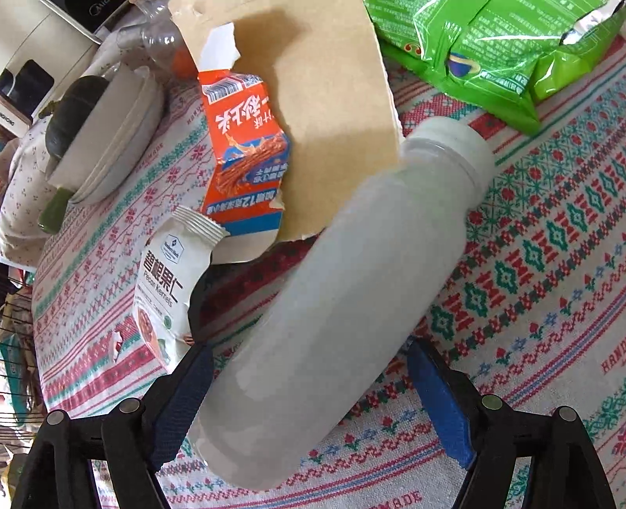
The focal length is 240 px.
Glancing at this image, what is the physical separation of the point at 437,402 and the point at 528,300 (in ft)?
0.243

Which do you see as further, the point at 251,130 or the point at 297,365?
the point at 251,130

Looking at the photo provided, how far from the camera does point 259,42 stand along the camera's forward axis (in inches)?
4.99

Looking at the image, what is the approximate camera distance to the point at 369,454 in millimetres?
108

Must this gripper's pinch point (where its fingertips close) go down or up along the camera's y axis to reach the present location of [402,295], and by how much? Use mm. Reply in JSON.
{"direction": "up", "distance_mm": 24}

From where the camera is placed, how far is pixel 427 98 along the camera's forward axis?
5.30 inches

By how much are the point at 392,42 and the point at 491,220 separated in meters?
0.121

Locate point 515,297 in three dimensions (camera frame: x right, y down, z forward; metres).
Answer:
(0.102, 0.018, 0.105)

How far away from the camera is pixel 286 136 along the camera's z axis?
151 millimetres

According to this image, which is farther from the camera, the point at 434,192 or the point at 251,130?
the point at 251,130

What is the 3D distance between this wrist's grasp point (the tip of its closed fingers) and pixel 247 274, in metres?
0.050

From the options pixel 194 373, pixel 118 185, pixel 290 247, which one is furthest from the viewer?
pixel 118 185

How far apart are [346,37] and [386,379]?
0.191 meters

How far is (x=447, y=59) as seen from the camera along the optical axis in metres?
0.107

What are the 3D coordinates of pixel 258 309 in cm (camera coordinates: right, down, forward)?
(-2.9, 2.6, 13.9)

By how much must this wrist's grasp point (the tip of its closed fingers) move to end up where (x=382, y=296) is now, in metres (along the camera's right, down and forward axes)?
(0.024, -0.024, -0.037)

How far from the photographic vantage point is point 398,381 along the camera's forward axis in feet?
0.382

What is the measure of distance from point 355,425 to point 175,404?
0.290 ft

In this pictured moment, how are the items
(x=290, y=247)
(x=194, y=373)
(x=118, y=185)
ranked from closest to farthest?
(x=194, y=373)
(x=290, y=247)
(x=118, y=185)

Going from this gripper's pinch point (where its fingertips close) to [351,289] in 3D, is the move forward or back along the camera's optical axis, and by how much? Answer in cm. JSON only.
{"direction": "back", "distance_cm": 3.7}

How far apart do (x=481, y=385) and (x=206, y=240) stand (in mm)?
154

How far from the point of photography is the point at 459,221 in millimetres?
95

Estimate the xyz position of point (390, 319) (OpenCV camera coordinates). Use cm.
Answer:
(2.9, 2.2, 9.4)

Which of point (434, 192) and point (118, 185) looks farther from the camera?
point (118, 185)

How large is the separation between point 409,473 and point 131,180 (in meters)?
0.302

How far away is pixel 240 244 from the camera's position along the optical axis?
0.443 feet

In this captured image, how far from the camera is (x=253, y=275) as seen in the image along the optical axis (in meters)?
0.144
